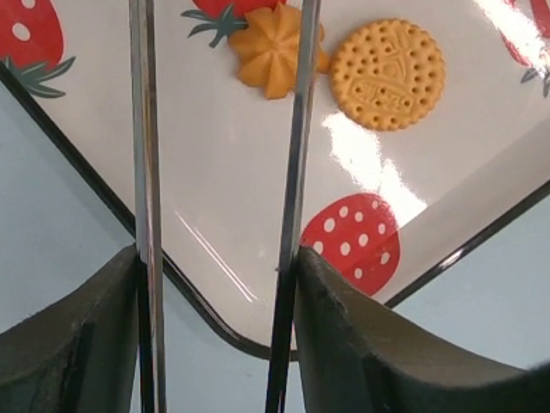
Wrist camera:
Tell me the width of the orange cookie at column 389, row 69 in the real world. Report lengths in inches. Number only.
1.9
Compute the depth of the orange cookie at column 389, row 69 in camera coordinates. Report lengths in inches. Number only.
9.3
